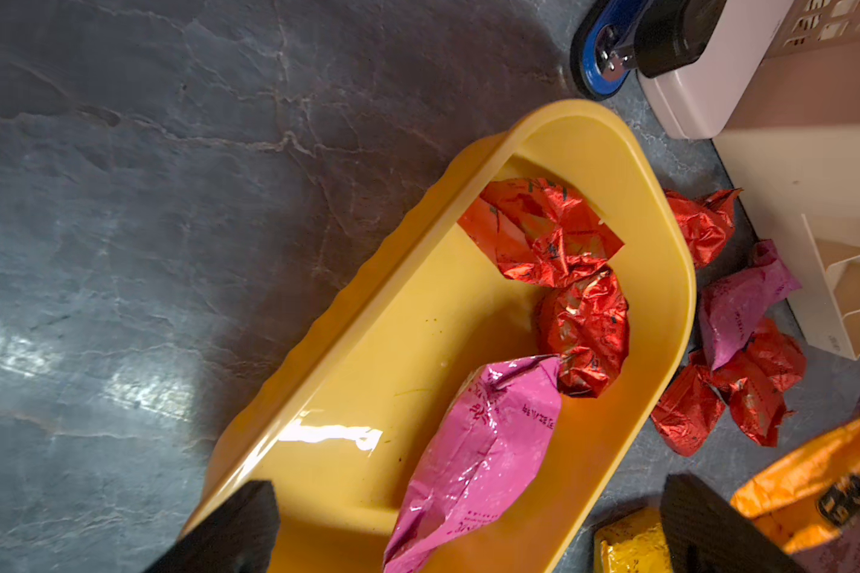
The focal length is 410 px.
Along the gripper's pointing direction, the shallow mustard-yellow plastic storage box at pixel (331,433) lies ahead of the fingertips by 81 millimeters.
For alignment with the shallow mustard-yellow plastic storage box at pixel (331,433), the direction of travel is left.
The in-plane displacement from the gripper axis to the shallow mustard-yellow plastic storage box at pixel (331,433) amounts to 68 millimeters to the left and 70 millimeters down.
